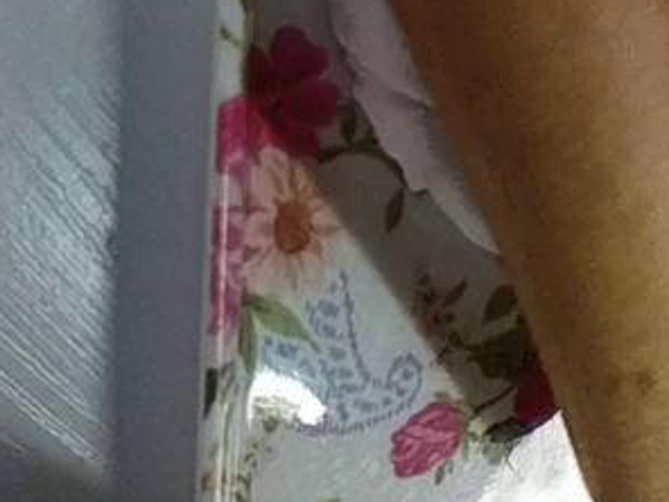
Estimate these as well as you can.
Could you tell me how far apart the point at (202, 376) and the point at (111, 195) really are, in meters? 0.02 meters.
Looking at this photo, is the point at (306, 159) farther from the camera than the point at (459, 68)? Yes.
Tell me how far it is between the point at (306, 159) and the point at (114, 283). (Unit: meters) 0.03 meters.
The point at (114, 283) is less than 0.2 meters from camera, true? Yes.
